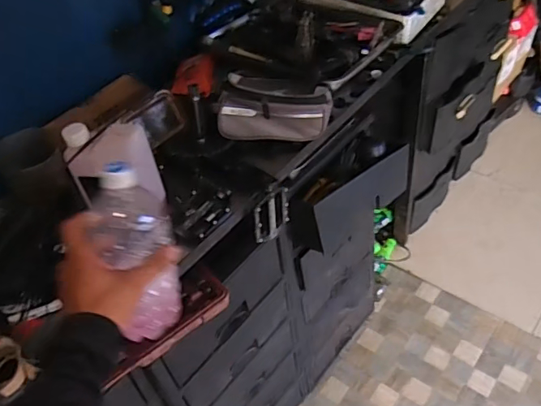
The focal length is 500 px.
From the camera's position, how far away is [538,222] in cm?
185.0

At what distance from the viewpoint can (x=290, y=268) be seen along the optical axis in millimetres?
1097

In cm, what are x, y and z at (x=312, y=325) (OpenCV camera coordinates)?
(11.1, 32.2, 131.5)

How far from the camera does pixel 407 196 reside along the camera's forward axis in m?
1.653

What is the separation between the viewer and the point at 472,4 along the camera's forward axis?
136.5 cm

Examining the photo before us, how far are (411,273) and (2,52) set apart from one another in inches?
54.76

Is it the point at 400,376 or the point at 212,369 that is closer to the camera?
the point at 212,369

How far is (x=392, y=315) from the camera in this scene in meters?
1.614

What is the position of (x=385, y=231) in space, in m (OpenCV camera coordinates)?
(0.412, 0.100, 1.786)

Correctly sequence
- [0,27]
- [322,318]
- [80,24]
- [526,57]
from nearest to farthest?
[0,27]
[80,24]
[322,318]
[526,57]

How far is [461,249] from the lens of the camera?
5.883 feet

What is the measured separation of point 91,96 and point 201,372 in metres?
0.572

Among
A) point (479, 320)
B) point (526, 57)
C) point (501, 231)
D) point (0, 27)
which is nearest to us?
point (0, 27)

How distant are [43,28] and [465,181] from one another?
64.22 inches

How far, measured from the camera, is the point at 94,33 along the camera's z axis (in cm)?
93.1

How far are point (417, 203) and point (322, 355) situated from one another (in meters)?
0.628

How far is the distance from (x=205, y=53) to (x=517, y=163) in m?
1.521

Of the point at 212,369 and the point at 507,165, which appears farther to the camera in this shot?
the point at 507,165

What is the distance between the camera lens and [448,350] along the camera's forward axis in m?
1.502

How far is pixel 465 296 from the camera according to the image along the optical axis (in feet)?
5.457

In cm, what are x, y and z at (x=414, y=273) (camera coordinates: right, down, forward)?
(50.0, 24.3, 172.7)

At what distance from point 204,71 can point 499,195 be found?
1391 millimetres

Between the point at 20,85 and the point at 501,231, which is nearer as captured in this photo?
the point at 20,85
